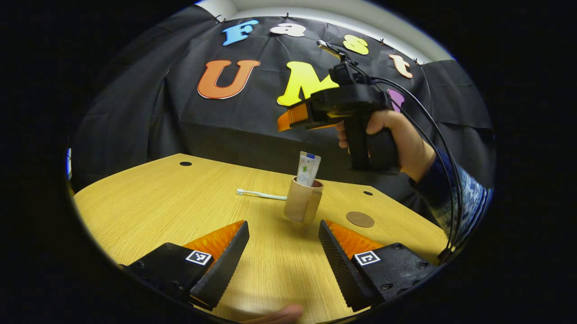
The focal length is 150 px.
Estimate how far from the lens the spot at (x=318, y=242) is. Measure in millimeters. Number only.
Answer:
226
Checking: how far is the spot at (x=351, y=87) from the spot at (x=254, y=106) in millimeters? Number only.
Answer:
538
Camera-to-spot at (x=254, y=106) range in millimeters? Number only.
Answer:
566
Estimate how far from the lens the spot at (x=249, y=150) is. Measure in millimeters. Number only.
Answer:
602
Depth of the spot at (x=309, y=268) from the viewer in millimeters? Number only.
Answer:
158
